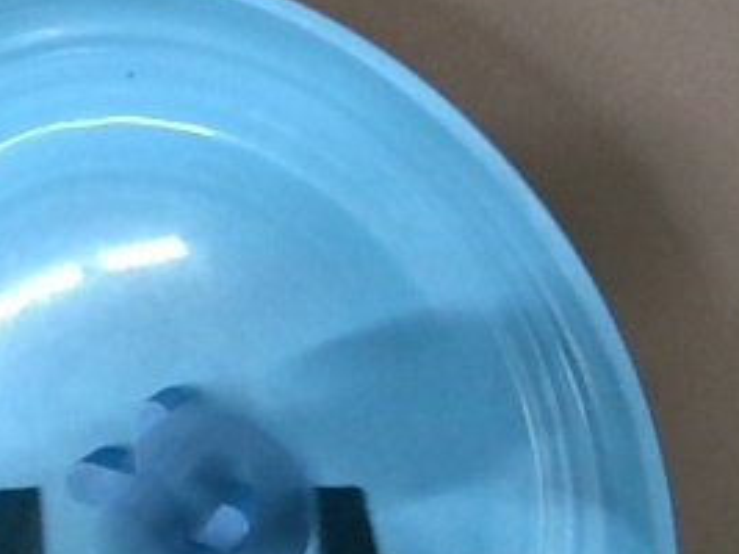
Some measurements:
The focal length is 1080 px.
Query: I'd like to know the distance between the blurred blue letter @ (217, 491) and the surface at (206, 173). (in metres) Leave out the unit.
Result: 0.060
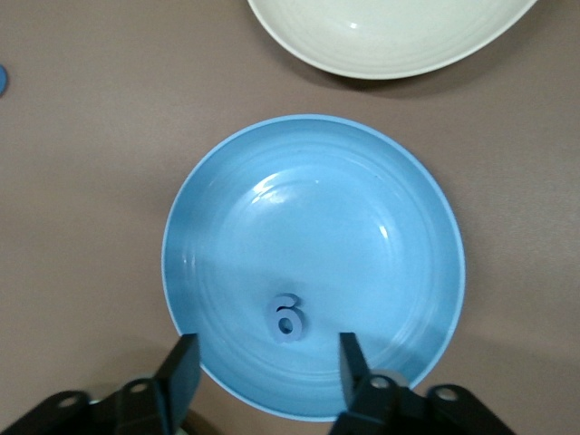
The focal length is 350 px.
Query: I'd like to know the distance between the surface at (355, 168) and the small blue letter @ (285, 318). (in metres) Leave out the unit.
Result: 0.121
